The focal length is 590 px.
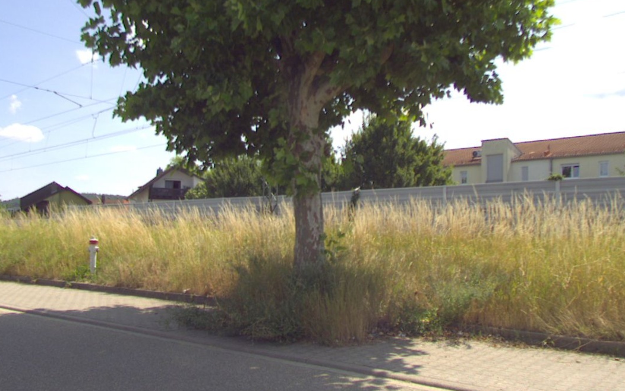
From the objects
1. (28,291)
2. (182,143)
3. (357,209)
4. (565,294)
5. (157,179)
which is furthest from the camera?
(157,179)

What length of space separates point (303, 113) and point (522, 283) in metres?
3.82

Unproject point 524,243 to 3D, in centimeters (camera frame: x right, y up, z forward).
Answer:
(312, -70, 915)

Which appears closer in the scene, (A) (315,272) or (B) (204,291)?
(A) (315,272)

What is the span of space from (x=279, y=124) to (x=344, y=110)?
3039mm

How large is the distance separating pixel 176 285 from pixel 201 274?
1.98 ft

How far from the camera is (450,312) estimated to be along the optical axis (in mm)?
8312

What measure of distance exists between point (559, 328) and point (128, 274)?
8642 millimetres

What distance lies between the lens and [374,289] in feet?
27.3

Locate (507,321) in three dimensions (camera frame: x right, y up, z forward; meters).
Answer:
(2.51, -1.59, 7.96)

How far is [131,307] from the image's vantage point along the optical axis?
11.1 meters

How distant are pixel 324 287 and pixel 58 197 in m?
74.0

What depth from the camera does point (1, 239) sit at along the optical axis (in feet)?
60.7

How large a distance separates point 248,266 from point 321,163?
289 cm

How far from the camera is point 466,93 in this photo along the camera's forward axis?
876 centimetres

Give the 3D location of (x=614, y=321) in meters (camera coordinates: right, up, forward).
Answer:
(3.55, -1.46, 7.39)

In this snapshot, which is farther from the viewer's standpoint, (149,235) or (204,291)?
(149,235)

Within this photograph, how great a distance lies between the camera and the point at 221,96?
24.5ft

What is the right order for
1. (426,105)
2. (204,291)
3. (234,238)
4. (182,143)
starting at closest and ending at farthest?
1. (426,105)
2. (182,143)
3. (204,291)
4. (234,238)

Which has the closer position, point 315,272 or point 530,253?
point 315,272

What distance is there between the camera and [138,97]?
945 centimetres

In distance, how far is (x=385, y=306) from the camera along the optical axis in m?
8.25

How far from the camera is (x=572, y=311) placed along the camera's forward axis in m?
7.72
